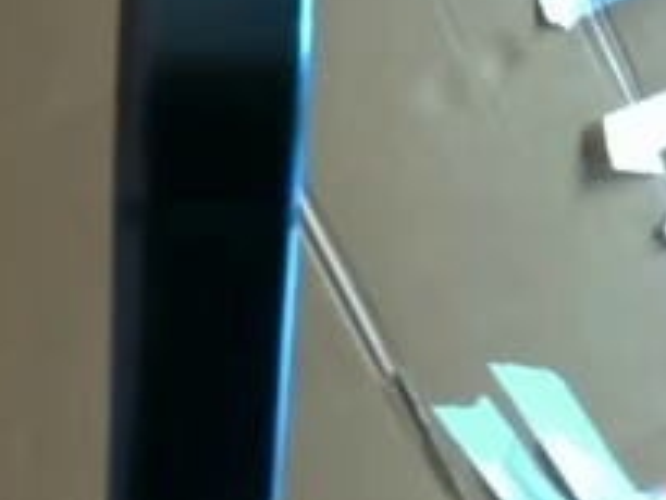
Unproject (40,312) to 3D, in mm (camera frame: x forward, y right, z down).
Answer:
(1040, -294, 62)

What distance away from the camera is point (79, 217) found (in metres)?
1.03

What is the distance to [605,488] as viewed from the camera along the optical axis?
110.4cm

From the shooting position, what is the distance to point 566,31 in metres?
1.04

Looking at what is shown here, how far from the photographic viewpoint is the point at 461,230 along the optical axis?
1.06 m

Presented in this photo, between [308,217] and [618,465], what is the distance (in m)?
0.39

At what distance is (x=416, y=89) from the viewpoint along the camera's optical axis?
1037mm

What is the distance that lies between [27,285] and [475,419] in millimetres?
465

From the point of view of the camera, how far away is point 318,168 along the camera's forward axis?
3.413 ft

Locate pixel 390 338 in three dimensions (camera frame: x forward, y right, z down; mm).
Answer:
(1068, 51, 88)

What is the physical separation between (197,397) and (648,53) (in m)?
1.04

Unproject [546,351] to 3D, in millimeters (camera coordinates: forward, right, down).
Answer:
(1081, 200, 101)

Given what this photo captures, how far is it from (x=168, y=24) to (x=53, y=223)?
1010 mm

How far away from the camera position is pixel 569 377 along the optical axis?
1.09 meters

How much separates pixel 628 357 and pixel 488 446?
0.510ft

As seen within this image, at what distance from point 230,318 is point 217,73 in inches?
0.51

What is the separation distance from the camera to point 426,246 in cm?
105.8

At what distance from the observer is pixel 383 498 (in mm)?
1091
